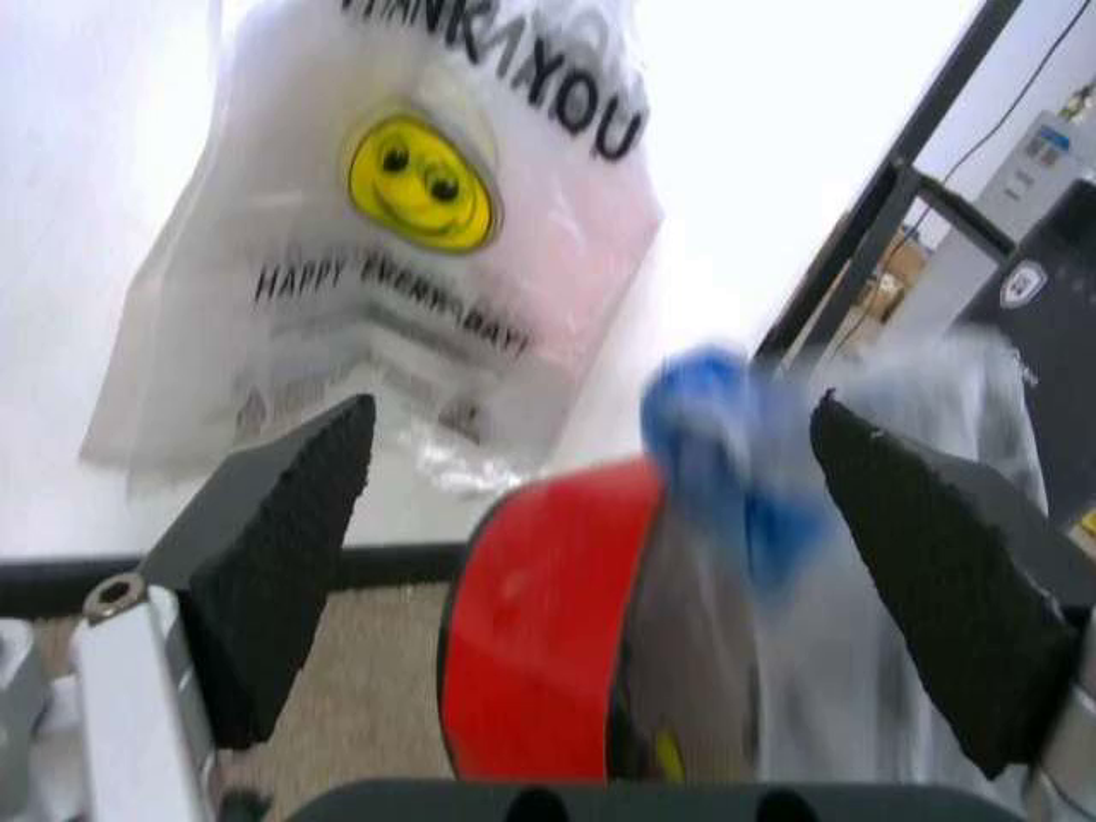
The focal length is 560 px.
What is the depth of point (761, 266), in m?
0.635
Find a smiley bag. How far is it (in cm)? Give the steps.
Location: (416, 214)
Edge pixels: (167, 225), (646, 249)
Span in the image = √((646 - 167)² + (249 - 225)²) = 480 px
Actual span ≈ 29.6 cm
Depth = focal length × actual span / span in the image = 560 × 29.6 / 480 = 34.5 cm
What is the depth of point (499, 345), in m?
0.432
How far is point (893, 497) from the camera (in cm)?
10.1
